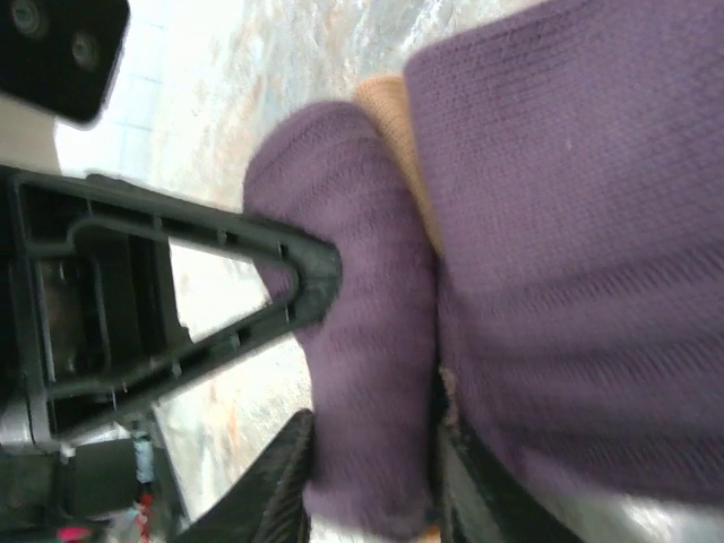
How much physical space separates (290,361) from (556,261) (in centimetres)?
13.6

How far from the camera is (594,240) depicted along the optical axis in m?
0.07

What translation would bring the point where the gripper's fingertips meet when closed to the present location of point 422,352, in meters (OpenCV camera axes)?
(0.009, -0.018, -0.004)

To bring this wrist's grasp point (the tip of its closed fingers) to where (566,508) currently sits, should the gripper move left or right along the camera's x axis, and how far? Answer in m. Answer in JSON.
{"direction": "right", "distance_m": 0.036}

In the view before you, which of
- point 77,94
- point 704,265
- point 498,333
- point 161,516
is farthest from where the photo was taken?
point 161,516

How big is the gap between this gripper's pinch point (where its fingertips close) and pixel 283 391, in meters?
0.11

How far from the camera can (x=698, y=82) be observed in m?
0.06

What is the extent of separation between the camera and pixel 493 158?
0.08 metres

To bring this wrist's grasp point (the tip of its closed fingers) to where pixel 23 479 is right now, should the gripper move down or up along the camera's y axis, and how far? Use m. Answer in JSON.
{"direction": "down", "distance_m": 0.122}

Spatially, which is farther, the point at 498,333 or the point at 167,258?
the point at 167,258

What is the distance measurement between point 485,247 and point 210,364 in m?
0.07

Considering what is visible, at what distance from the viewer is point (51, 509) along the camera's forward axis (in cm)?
34.0

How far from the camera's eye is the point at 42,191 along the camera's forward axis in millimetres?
100

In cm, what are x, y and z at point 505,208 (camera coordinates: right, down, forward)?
(2.6, -1.2, 8.3)

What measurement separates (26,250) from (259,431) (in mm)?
145

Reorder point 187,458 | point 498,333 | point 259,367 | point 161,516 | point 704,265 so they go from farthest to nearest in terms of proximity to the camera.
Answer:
point 161,516 → point 187,458 → point 259,367 → point 498,333 → point 704,265

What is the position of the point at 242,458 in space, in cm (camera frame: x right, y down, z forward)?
(-6.5, 9.8, 23.1)

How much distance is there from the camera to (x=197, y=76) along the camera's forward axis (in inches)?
14.40

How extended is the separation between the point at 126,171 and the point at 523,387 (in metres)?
0.66

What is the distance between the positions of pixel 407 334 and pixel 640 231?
0.150 feet

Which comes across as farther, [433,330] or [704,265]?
[433,330]

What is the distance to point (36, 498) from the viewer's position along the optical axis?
1.096 ft

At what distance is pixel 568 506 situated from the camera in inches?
3.26

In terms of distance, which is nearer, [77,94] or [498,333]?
[498,333]

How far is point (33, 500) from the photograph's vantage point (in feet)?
1.09

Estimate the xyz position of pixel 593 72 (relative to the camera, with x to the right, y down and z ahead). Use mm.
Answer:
(37, -33, 72)

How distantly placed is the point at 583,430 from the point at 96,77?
160 mm
